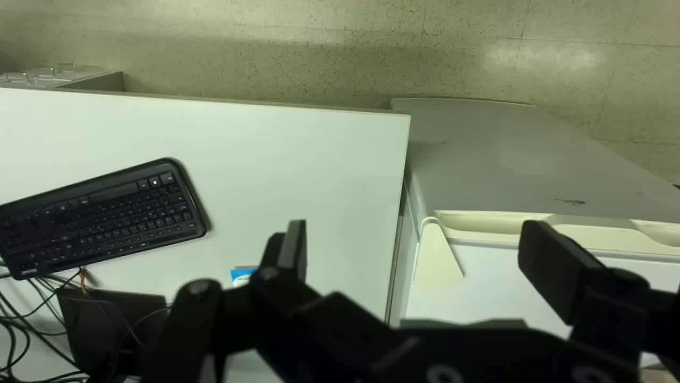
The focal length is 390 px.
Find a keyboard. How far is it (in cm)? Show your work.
Pixel: (101, 218)
Edges: (89, 179), (109, 259)
Size in pixels = √((109 − 89)² + (259 − 179)²) = 82 px
Actual size ≈ 17.3 cm
Depth = focal length × actual size ÷ size in pixels = 390 × 17.3 ÷ 82 = 82.3 cm
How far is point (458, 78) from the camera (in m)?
1.381
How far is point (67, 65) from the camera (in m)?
1.448
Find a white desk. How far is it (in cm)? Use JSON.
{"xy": [297, 170], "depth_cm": 71.3}
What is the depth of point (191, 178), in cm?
73.5
